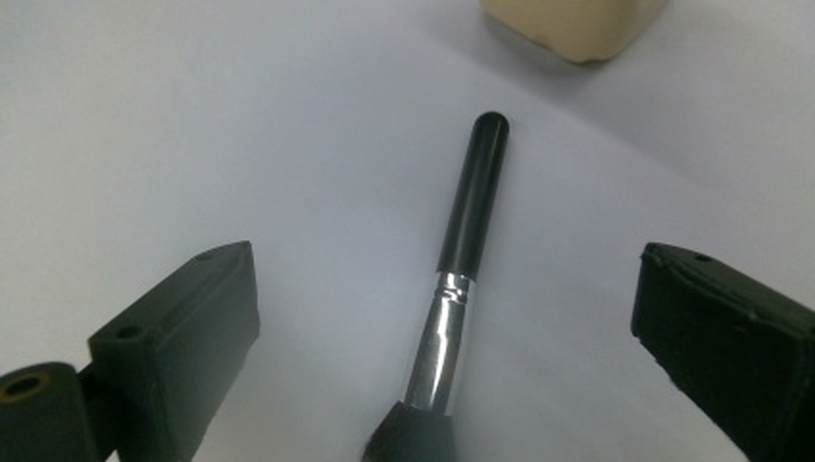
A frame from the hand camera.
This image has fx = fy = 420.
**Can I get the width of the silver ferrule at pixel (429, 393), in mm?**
Maybe 15 mm.

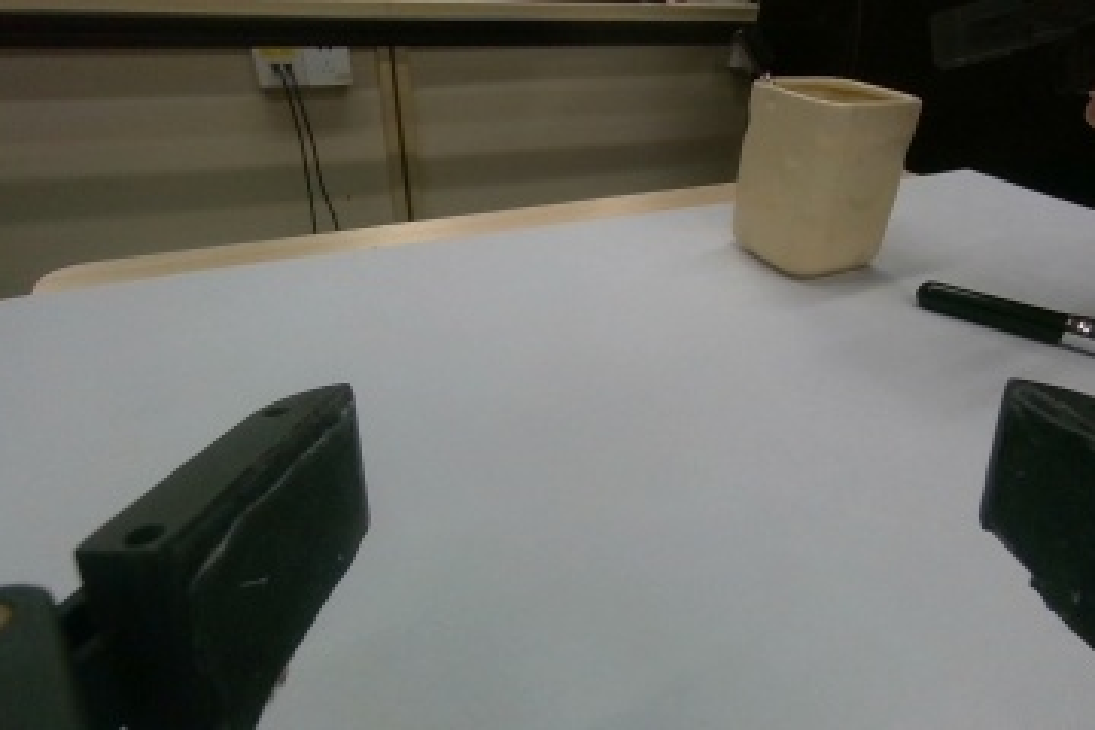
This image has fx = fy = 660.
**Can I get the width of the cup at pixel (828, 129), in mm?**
Maybe 97 mm.

